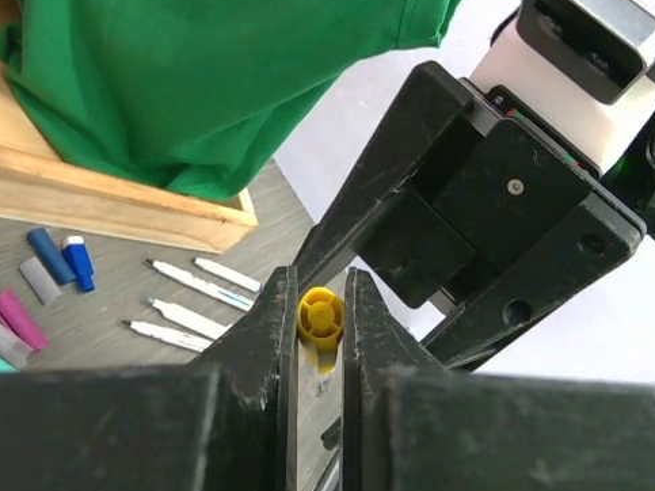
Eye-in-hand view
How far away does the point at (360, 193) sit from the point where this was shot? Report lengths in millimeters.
Around 192 millimeters
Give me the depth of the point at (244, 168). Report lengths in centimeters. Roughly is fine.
Around 45 centimeters
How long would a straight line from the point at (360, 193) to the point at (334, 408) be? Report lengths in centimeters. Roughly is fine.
Around 39 centimeters
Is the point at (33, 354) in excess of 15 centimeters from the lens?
Yes
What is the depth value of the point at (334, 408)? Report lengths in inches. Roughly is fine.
Around 21 inches
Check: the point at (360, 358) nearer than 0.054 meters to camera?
No
